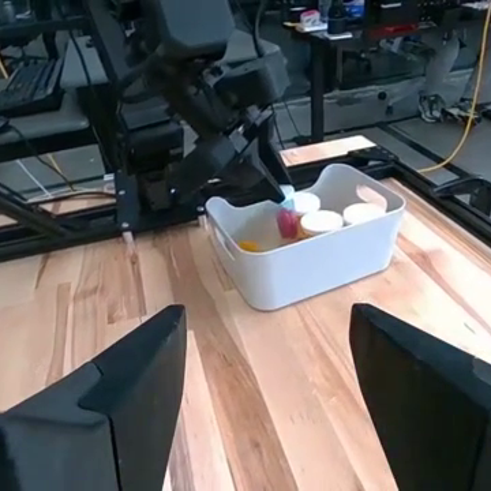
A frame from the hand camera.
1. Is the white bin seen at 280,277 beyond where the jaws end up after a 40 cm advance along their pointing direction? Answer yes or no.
No
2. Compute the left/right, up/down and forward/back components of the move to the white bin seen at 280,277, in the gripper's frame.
0.035 m right, then 0.126 m down, then 0.302 m forward
